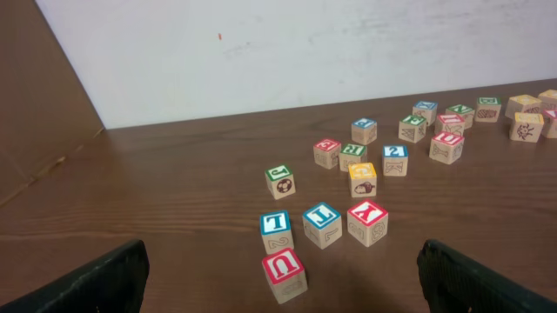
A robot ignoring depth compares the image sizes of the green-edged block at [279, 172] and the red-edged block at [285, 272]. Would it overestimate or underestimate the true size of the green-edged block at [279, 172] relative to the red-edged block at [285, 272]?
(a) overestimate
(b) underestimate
(b) underestimate
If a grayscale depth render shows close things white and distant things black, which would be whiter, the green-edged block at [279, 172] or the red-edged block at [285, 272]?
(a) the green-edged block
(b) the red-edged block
(b) the red-edged block
